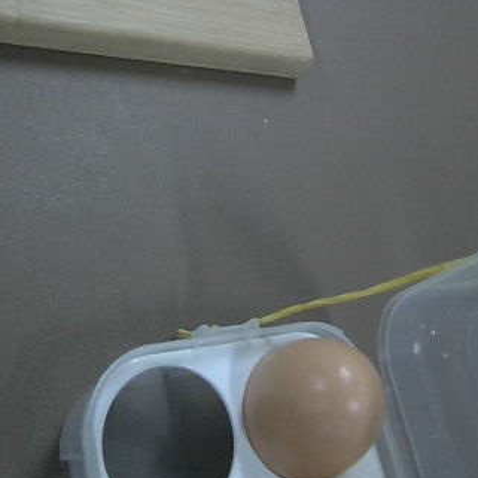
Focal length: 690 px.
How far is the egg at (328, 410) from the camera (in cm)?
20.7
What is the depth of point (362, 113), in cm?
35.4
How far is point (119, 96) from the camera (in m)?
0.285
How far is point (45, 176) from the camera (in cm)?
25.3
